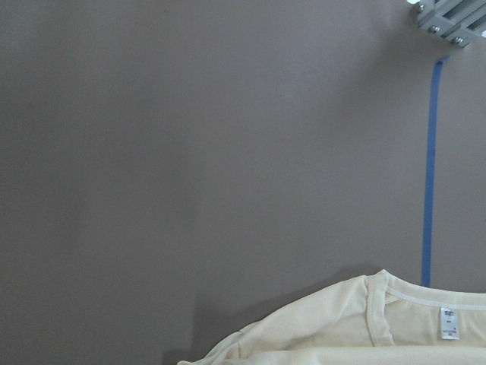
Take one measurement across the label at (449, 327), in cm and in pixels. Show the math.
True size ≈ 2.6 cm
Edge pixels: (448, 308), (450, 339)
Size in the image = sqrt((450 - 448)^2 + (339 - 308)^2) = 31 px
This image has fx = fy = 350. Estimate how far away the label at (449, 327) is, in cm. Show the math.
Distance = focal length * true size / size in the image = 350 * 2.6 / 31 = 29.4 cm
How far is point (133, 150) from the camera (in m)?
0.262
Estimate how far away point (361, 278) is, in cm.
29.0
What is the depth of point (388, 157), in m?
0.335
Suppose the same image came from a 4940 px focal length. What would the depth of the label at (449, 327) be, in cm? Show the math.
Distance = focal length * true size / size in the image = 4940 * 2.6 / 31 = 414.3 cm
